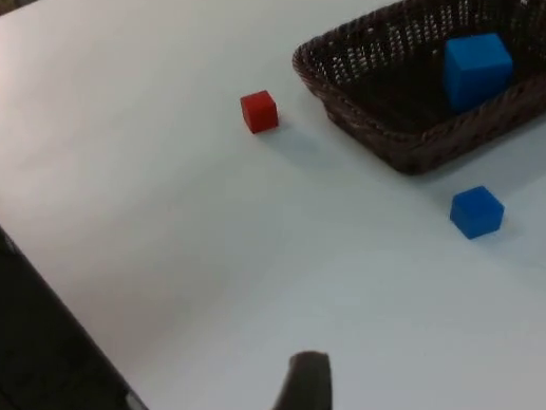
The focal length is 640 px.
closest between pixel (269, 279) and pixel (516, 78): pixel (269, 279)
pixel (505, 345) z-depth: 45.4 centimeters
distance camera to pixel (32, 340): 138.6 centimeters
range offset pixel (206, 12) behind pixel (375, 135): 30.1 centimeters
